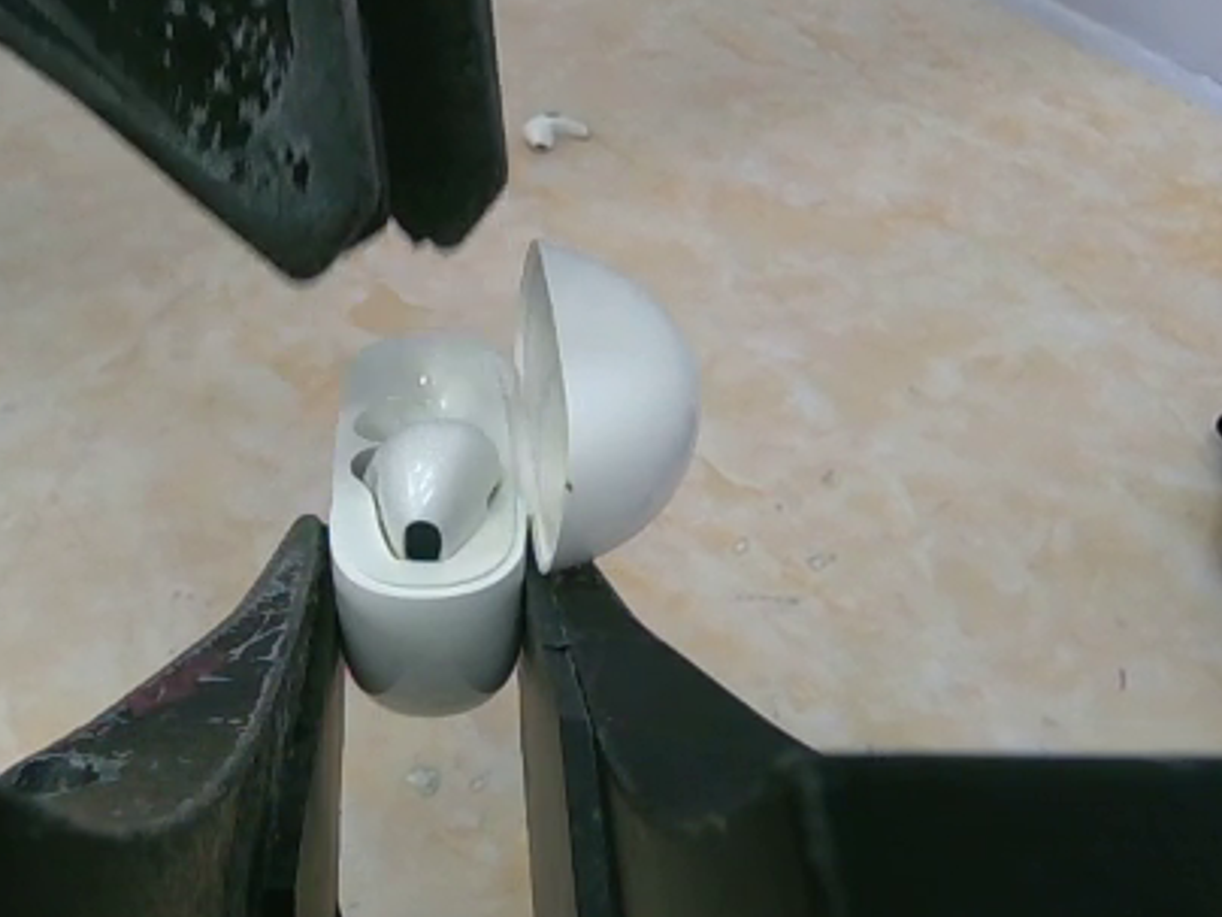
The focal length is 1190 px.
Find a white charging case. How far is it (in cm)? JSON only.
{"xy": [588, 419], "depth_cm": 11.4}
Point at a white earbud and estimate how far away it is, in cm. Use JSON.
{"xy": [434, 479], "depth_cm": 12.0}
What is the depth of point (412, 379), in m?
0.141
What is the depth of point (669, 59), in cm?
63.9
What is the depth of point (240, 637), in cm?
10.3
